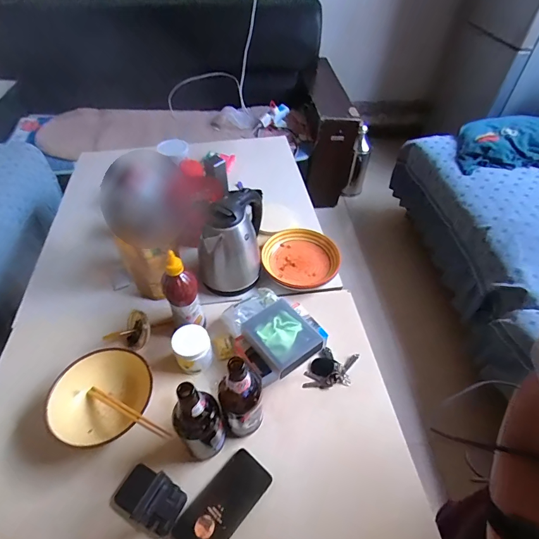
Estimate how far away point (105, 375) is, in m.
0.614
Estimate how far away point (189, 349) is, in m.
0.683
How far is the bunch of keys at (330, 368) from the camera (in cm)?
73.4
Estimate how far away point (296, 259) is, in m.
0.898
